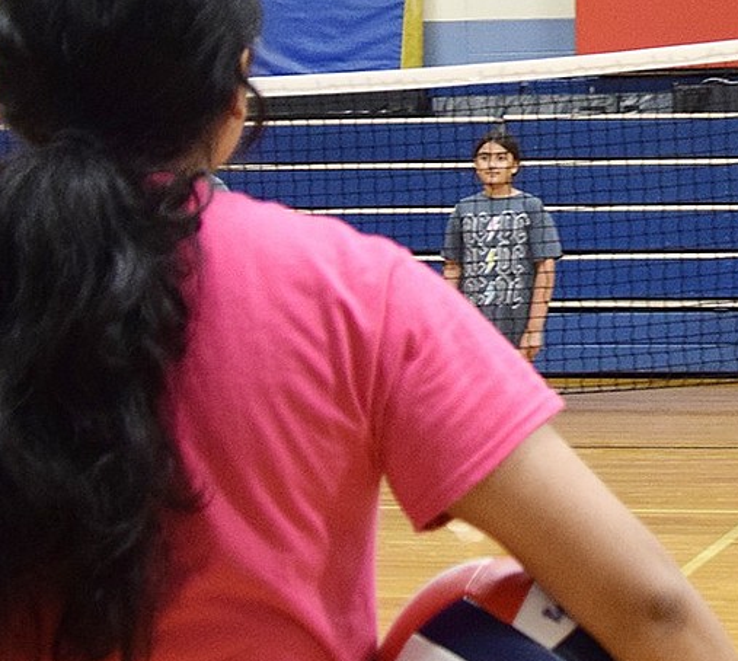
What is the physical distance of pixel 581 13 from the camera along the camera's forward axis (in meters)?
12.8

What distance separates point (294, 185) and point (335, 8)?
1418 mm

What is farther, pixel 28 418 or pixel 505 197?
pixel 505 197

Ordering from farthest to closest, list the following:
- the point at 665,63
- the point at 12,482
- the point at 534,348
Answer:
the point at 534,348
the point at 665,63
the point at 12,482

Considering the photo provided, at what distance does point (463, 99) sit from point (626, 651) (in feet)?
39.1

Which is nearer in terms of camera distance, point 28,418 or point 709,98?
point 28,418

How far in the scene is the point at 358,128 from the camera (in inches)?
510

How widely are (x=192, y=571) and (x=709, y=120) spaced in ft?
37.1

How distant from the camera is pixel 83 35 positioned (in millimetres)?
1263

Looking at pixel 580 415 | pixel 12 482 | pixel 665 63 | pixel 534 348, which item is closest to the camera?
pixel 12 482

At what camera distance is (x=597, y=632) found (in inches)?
49.6

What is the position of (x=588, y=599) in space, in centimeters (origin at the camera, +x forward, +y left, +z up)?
(124, -14, -17)

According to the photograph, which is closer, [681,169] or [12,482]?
[12,482]

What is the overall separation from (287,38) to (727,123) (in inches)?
113

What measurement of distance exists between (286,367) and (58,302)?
0.46 feet

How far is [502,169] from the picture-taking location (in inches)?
300

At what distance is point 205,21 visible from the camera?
50.0 inches

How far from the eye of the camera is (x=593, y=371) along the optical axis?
11542mm

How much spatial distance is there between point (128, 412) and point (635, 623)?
1.12 ft

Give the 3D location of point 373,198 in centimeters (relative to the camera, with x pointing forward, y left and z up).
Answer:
(1254, -3, 82)

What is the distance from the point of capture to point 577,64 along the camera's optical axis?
5721 mm

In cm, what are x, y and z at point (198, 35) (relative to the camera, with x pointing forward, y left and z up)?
(127, 11, 19)

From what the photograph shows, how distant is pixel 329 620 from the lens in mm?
1268
